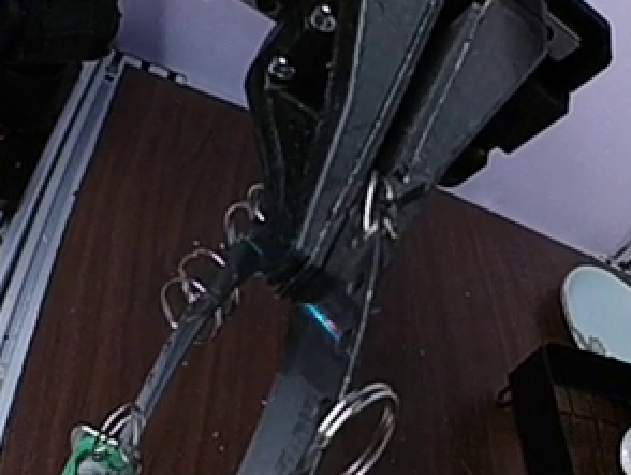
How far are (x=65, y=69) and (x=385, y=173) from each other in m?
0.455

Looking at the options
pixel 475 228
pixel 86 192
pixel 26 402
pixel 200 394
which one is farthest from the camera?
pixel 475 228

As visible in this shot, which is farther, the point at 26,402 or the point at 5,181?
the point at 5,181

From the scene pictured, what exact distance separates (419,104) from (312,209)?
3.3 cm

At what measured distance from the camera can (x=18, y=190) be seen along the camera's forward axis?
502 mm

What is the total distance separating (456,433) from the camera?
0.562 meters

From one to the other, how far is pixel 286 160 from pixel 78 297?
1.186 ft

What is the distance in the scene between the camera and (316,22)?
161 millimetres

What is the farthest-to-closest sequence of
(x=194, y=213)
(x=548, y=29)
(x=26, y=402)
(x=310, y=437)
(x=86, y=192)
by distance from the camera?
1. (x=194, y=213)
2. (x=86, y=192)
3. (x=26, y=402)
4. (x=548, y=29)
5. (x=310, y=437)

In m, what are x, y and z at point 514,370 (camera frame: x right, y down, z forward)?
(0.171, 0.114, 0.603)

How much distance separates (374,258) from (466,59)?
0.049 metres

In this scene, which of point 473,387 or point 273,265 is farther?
point 473,387

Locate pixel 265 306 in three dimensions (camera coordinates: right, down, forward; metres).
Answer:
(-0.039, 0.053, 0.561)

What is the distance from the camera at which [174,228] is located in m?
0.571

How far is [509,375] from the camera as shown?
64.5 cm

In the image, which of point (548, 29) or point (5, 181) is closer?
point (548, 29)

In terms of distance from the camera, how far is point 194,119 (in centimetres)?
67.6

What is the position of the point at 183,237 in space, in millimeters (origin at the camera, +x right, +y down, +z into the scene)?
(-104, 0, 569)

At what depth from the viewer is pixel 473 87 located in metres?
0.150

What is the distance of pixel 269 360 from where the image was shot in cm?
52.5

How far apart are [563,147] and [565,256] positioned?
13.2 centimetres

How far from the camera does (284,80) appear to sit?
177 mm

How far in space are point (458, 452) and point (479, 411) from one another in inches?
2.18
